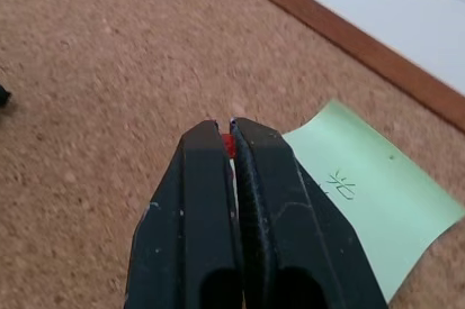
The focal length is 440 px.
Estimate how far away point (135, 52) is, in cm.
17.8
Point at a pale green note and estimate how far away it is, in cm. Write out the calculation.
Pixel: (394, 206)
Endpoints: (291, 132), (424, 252)
Apparent span = sqrt((424 - 291)^2 + (252 - 132)^2) = 179 px
Actual span ≈ 5.3 cm
Distance = focal length * actual span / apparent span = 440 * 5.3 / 179 = 13.0 cm
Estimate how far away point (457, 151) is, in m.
0.155
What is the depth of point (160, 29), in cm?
19.1
